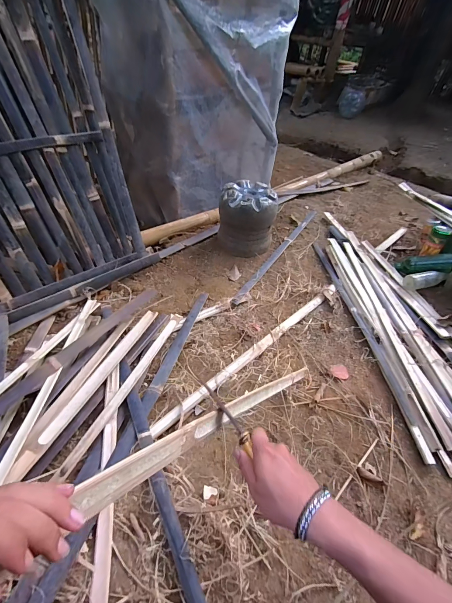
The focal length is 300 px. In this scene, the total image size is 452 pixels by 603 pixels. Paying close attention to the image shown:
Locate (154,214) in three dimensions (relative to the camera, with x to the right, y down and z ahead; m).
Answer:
(-0.382, -0.467, 1.627)

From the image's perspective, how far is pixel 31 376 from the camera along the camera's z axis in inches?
31.07

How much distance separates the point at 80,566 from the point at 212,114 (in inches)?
62.75

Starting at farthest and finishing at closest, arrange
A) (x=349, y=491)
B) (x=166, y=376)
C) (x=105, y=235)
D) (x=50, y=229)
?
(x=105, y=235), (x=50, y=229), (x=166, y=376), (x=349, y=491)

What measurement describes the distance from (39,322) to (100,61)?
4.197ft

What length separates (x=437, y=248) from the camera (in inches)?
45.98

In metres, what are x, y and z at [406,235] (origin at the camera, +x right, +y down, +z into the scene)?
(0.935, -0.338, 1.524)

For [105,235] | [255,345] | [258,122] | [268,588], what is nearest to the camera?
[268,588]

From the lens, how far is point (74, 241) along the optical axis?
111.1 centimetres

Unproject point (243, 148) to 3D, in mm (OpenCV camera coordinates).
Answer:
(110, -920, 1830)

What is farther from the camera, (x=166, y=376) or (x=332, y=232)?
(x=332, y=232)

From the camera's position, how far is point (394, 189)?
2004mm

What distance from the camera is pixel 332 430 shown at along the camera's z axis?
76.5cm

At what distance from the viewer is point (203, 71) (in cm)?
125.5

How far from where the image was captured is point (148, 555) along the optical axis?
558 mm

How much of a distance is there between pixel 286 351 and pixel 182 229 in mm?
808

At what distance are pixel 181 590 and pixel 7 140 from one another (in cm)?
124.3

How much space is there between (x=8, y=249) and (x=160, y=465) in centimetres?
100.6

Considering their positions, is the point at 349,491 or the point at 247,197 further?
the point at 247,197

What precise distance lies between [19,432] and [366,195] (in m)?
2.056

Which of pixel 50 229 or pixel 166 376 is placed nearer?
pixel 166 376

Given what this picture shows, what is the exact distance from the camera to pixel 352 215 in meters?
1.685

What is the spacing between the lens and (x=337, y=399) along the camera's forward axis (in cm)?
82.9
